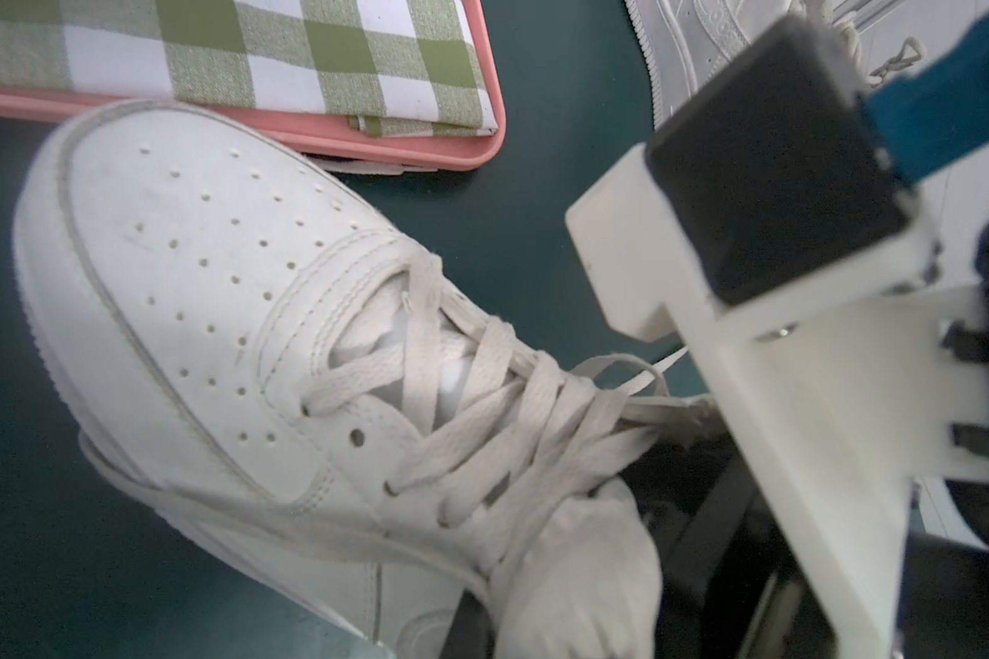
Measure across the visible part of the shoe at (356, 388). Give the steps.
Actual size ≈ 9.4 cm
Edge pixels: (247, 573), (435, 256)
Size in the image = sqrt((435 - 247)^2 + (573 - 256)^2) = 369 px
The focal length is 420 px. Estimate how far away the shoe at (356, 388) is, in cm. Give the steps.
Distance = focal length * actual size / size in the image = 420 * 9.4 / 369 = 10.7 cm
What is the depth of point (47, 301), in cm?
9.3
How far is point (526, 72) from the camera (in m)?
0.25
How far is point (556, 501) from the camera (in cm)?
8.5
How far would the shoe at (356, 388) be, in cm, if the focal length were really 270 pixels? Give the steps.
Distance = focal length * actual size / size in the image = 270 * 9.4 / 369 = 6.9 cm
